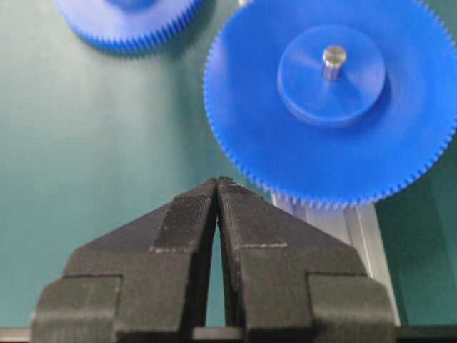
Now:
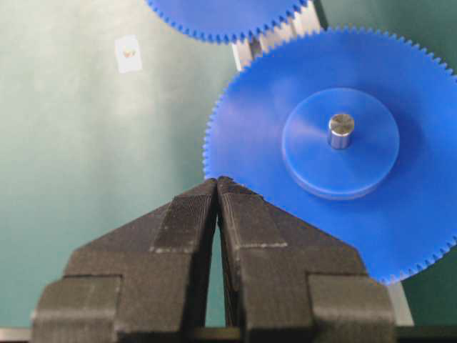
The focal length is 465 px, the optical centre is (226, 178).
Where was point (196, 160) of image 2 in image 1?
[193, 94]
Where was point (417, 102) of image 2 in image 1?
[402, 42]
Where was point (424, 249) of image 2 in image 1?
[400, 172]
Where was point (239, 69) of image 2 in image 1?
[240, 5]
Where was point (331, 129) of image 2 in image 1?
[325, 60]
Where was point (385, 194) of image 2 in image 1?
[368, 124]
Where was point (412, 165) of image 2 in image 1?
[394, 98]
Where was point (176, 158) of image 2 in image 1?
[174, 91]
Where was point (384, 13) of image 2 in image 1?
out of view
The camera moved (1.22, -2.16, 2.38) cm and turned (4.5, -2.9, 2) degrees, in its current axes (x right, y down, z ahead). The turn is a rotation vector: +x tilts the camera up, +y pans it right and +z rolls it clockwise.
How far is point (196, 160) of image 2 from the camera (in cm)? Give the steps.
In image 1: (193, 94)
Lens distortion: small
Without the rotation = (193, 94) rotated by (-4.5, 2.9, -2) degrees = (215, 132)
Disparity in y = 132 − 160 = -28 px
Pixels from centre = 132 − 178 = -46 px
Depth = (focal length × move down − pixels from centre × move ahead) / disparity = (465 × (-2.16) − (-46) × 2.38) / (-28) = (-1004.4 − (-109.48)) / (-28) = -894.92 / (-28) = 32.0 cm
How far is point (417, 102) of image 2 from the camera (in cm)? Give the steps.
In image 1: (402, 42)
Lens distortion: small
Without the rotation = (402, 42) rotated by (-4.5, 2.9, -2) degrees = (421, 72)
Disparity in y = 72 − 102 = -30 px
Pixels from centre = 72 − 178 = -106 px
Depth = (focal length × move down − pixels from centre × move ahead) / disparity = (465 × (-2.16) − (-106) × 2.38) / (-30) = (-1004.4 − (-252.28)) / (-30) = -752.12 / (-30) = 25.1 cm
